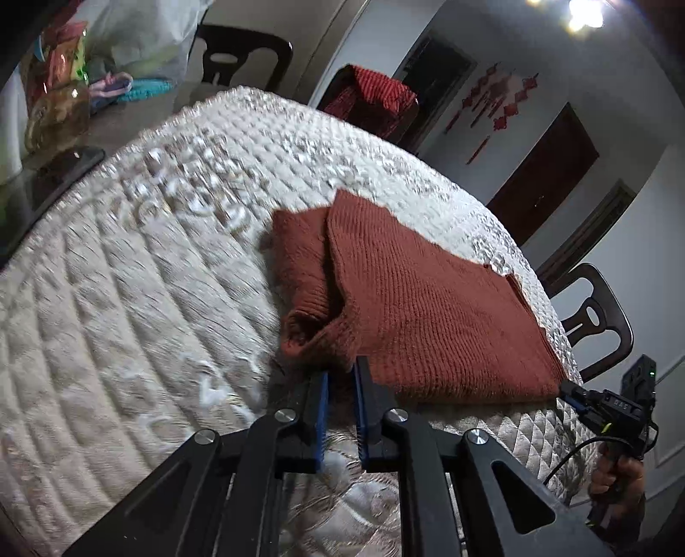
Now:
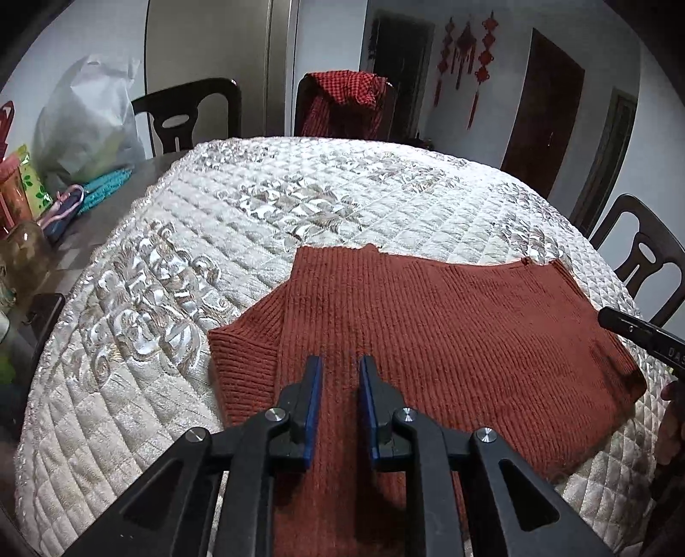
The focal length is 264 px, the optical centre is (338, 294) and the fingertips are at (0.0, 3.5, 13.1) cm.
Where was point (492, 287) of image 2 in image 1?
[460, 269]
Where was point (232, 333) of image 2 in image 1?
[295, 216]
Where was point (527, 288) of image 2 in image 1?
[484, 281]
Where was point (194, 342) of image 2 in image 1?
[247, 219]
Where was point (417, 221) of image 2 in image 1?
[414, 210]
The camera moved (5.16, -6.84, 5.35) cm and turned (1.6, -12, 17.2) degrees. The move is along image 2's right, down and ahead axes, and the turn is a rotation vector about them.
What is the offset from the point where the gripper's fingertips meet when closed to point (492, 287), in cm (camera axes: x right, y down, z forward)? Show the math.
Match in image 1: (460, 269)
Lens distortion: too large to triangulate
Depth by eye ≈ 20.2 cm
Right of the camera ≈ 13.3 cm
Down from the camera ≈ -0.6 cm
Offset = (right, down, depth) - fingertips = (13.3, -0.6, 20.2) - (0.0, 3.5, 13.1) = (13.3, -4.1, 7.1) cm
If I closed now, would that point be between the fingertips? no
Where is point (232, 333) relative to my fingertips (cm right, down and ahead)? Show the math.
Match in image 1: (295, 216)
Lens distortion: small
With the camera's turn undone = (295, 216) rotated by (-1.6, 12, -17.2) degrees = (331, 233)
Disparity in y = 233 - 333 = -100 px
Pixels from centre = 233 - 294 = -61 px
Depth = (focal length · move down - pixels from centre · move ahead) / disparity = (264 · (-6.84) - (-61) · 5.35) / (-100) = (-1805.76 - (-326.35)) / (-100) = -1479.41 / (-100) = 14.8 cm
Right of the camera ≈ -6.4 cm
Down from the camera ≈ 2.3 cm
Offset = (right, down, depth) - fingertips = (-6.4, 2.3, 14.8) - (0.0, 3.5, 13.1) = (-6.4, -1.2, 1.7) cm
If I closed now, would that point be between the fingertips? no
